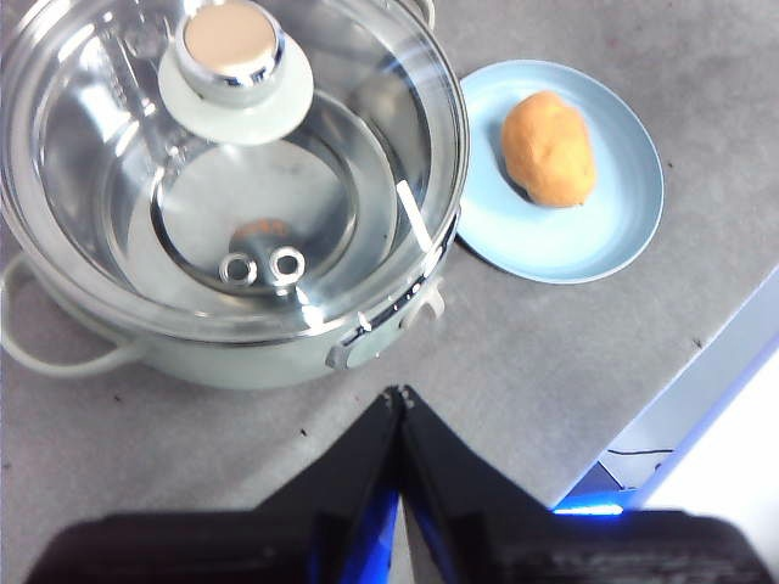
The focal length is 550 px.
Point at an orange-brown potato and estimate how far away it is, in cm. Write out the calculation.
Location: (548, 149)
Edge pixels: (537, 93), (556, 207)
Span in pixels = sqrt((556 - 537)^2 + (207 - 93)^2) = 116 px
True span: about 9.0 cm
Distance from the camera = focal length * true span / span in pixels = 550 * 9.0 / 116 = 42.7 cm
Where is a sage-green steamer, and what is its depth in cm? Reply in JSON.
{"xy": [231, 361], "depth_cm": 28.2}
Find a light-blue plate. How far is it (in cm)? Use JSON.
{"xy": [572, 250], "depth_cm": 45.1}
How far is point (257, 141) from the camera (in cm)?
26.4
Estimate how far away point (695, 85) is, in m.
0.529
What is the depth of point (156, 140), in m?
0.366
